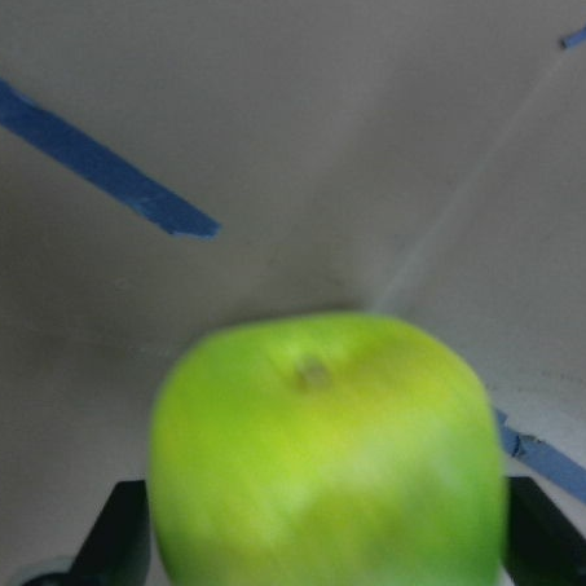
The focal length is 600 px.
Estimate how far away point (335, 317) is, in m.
0.173
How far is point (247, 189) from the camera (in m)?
0.164
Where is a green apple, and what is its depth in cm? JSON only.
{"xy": [327, 463], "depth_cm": 14.3}
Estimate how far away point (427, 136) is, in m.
0.167
